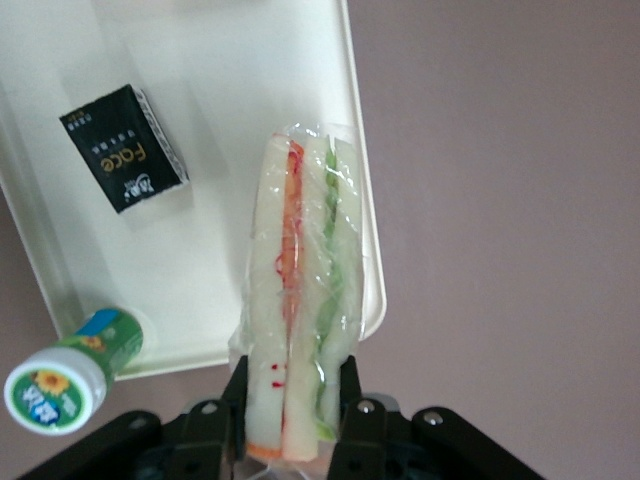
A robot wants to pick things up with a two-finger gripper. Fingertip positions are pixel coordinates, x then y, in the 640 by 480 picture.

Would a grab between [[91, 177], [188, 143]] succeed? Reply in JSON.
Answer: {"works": true}

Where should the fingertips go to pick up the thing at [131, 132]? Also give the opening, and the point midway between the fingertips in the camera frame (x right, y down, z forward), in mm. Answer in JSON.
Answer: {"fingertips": [[102, 196], [164, 97]], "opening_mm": 88, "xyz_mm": [-138, -67, 277]}

